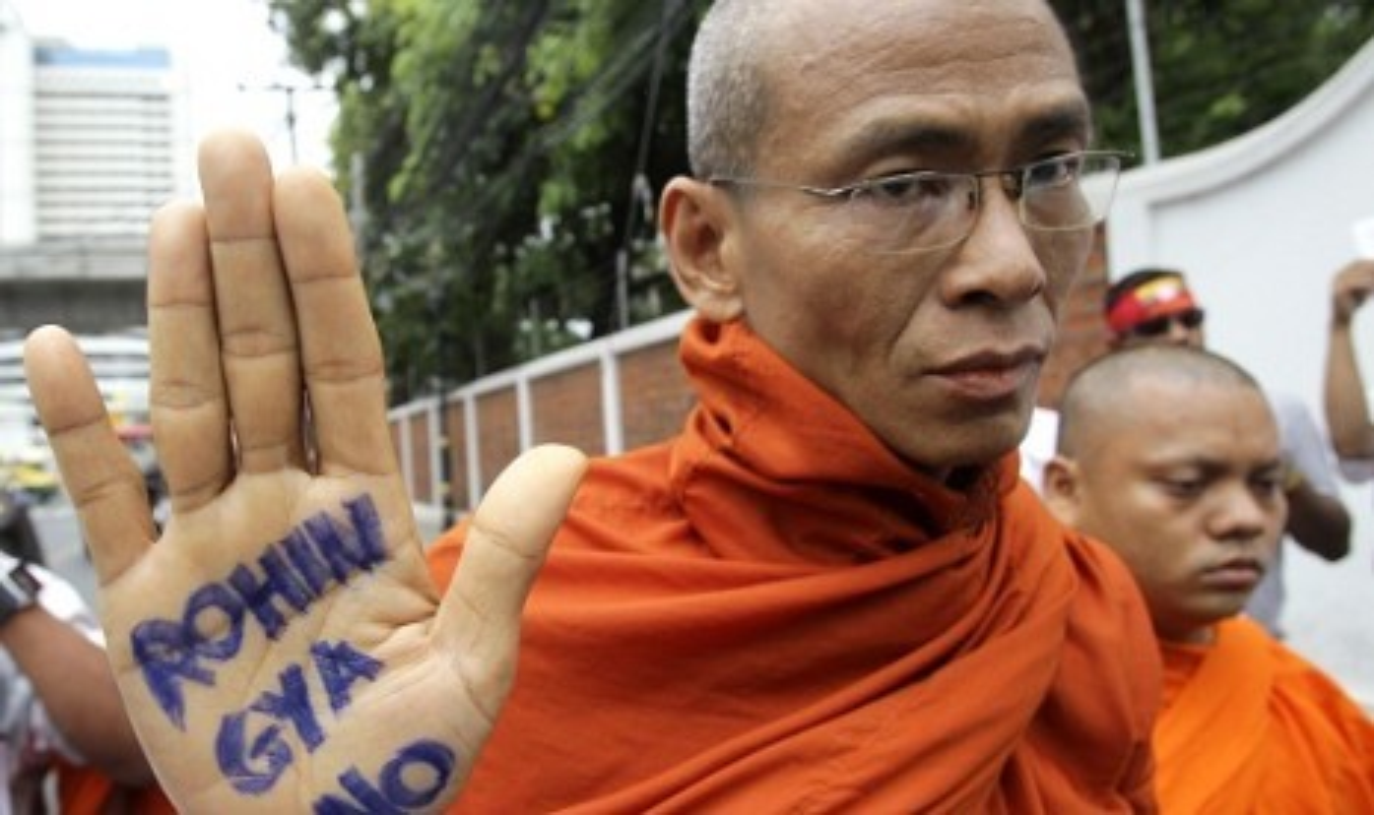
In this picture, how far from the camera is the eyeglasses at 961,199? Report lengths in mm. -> The camera is 853 mm from the eyeglasses at 961,199.
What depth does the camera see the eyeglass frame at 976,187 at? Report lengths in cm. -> That's 85.4 cm.
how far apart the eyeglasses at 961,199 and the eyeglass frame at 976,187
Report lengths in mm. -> 8 mm or so.
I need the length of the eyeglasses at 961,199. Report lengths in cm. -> I'd guess 16.0 cm.
